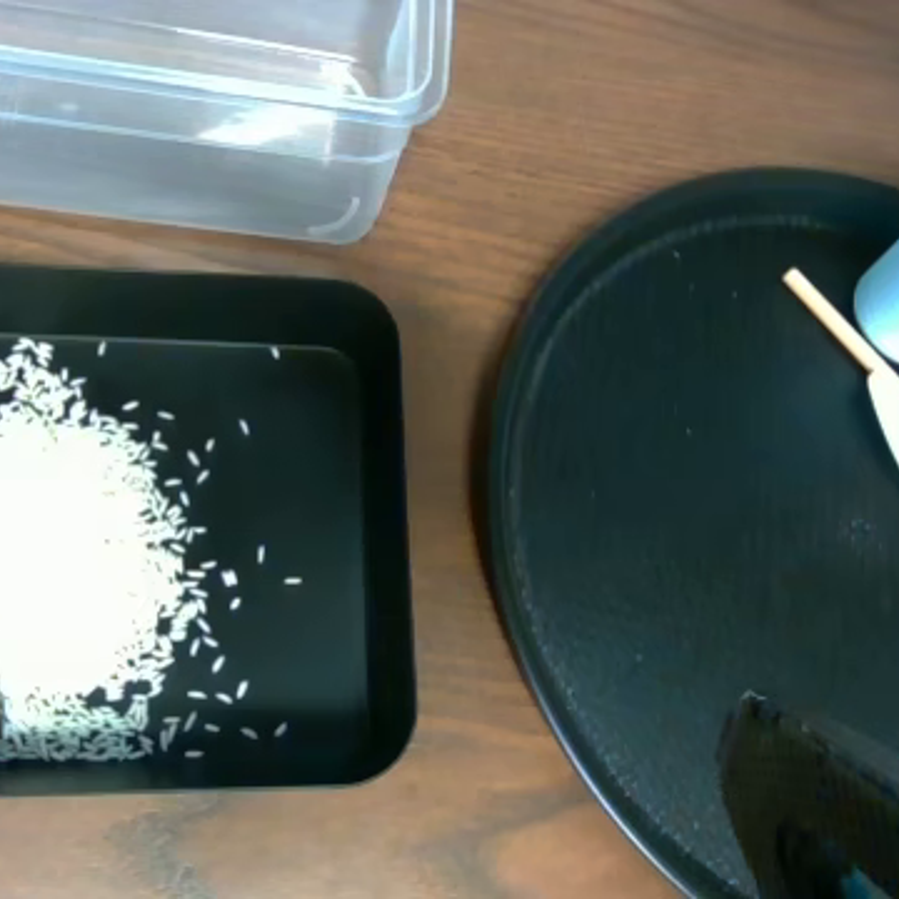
<question>Which is nearer to the fingertips of the gripper, the shallow black tray at pixel x=722, y=558 or the thin wooden stick at pixel x=840, y=325?
A: the thin wooden stick B: the shallow black tray</question>
<answer>B</answer>
